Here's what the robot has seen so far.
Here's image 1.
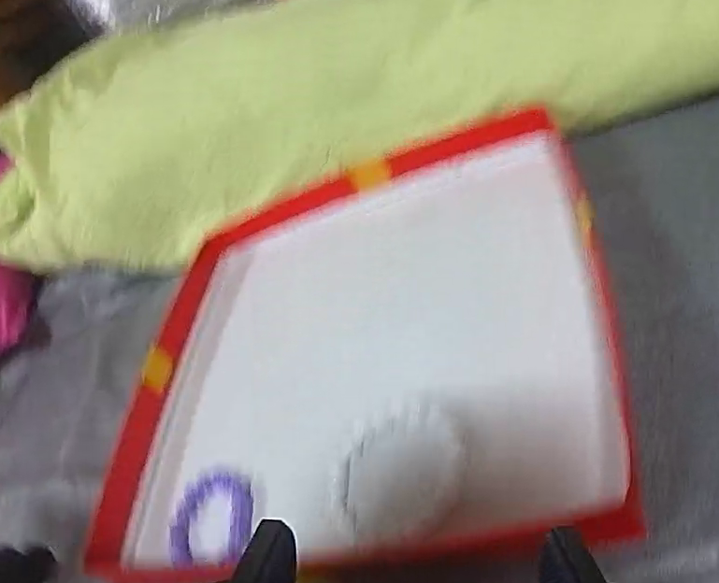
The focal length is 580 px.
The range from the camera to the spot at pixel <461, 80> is 0.36 metres.
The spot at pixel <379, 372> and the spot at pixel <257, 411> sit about 0.07 metres from each other.
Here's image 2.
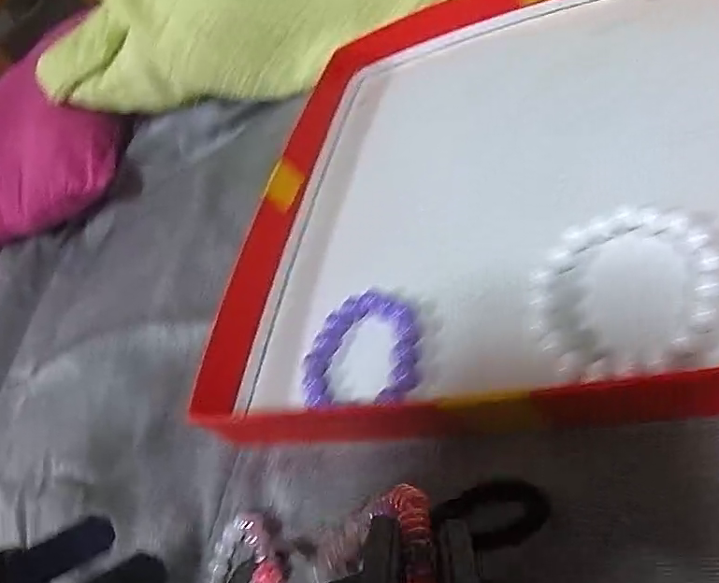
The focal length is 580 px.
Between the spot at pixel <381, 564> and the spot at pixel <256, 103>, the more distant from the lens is the spot at pixel <256, 103>.
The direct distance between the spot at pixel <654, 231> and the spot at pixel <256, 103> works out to 0.41 metres.
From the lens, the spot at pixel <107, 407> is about 0.34 metres away.
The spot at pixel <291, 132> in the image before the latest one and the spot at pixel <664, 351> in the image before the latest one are 0.30 metres apart.
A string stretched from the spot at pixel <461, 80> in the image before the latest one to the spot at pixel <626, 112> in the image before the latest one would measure 0.11 metres.
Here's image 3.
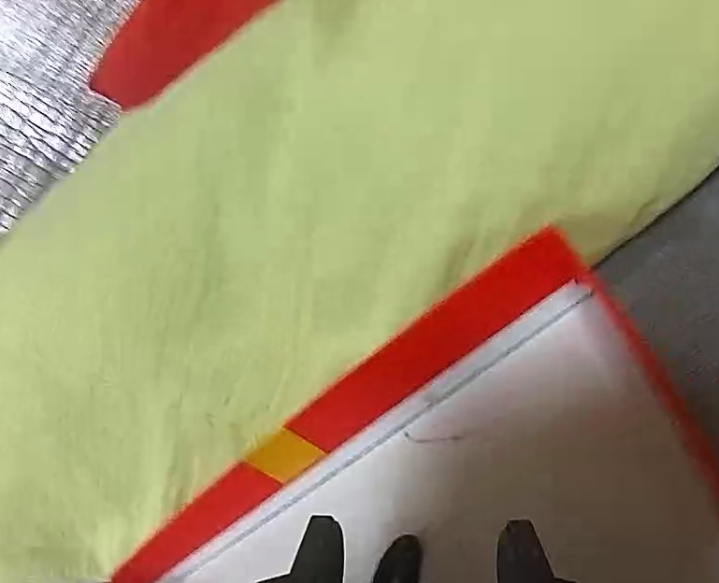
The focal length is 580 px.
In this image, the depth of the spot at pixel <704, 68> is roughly 0.13 metres.
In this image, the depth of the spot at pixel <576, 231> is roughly 0.15 metres.
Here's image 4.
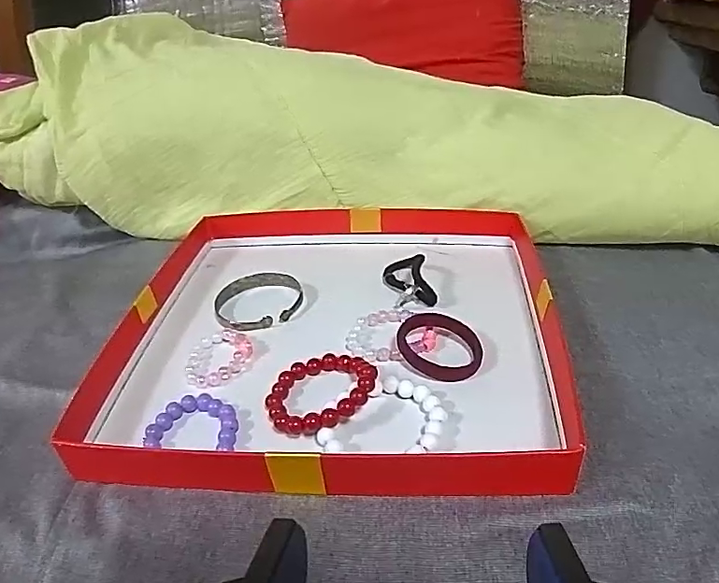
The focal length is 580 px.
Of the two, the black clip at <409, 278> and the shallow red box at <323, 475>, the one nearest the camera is the shallow red box.
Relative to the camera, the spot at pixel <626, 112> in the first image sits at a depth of 0.33 metres.
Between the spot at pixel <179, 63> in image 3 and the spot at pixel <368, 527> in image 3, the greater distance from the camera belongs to the spot at pixel <179, 63> in image 3.
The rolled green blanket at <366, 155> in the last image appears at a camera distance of 0.49 metres.
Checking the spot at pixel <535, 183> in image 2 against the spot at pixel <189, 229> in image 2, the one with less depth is the spot at pixel <535, 183> in image 2.
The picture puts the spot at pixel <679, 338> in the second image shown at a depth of 0.15 metres.
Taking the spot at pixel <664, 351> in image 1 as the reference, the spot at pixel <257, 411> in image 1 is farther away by 0.09 metres.
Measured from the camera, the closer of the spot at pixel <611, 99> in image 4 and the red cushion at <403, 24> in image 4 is the spot at pixel <611, 99> in image 4.
